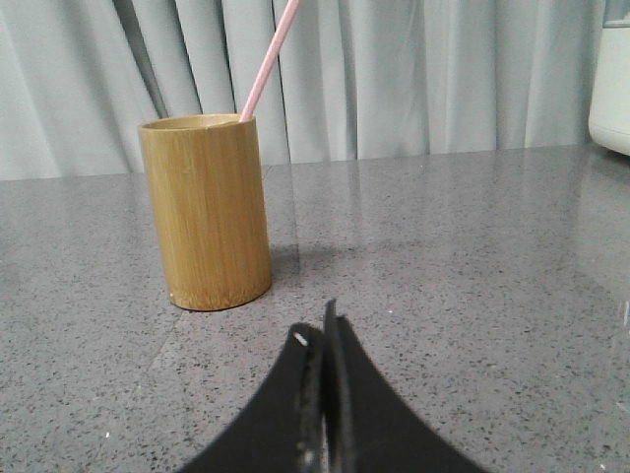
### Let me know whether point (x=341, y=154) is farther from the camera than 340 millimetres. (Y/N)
Y

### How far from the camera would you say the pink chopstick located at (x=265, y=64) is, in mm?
Roughly 334 millimetres

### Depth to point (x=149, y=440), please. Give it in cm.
Roughly 23.7 centimetres

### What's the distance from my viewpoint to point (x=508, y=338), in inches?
Roughly 11.5 inches

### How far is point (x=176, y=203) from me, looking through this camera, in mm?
Roughly 325 millimetres

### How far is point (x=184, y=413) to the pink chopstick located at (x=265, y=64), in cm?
Roughly 22.5 centimetres

